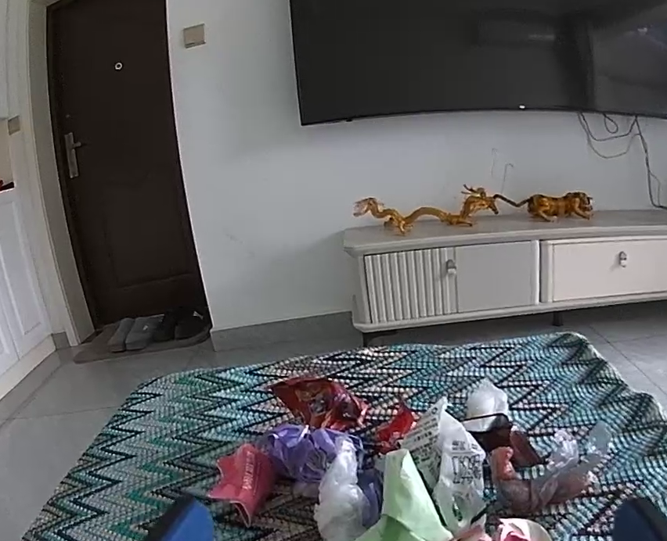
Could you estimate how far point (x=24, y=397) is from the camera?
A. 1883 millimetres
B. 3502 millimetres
A. 1883 millimetres

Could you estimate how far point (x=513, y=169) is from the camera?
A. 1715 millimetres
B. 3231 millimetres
A. 1715 millimetres

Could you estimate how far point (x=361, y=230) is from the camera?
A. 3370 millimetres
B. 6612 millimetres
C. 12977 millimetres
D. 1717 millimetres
D. 1717 millimetres

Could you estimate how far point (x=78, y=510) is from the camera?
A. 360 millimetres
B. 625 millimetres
A. 360 millimetres

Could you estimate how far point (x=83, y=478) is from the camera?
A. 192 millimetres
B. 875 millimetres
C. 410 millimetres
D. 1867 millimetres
C. 410 millimetres

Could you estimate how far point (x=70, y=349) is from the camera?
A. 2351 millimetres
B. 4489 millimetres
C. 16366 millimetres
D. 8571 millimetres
A. 2351 millimetres

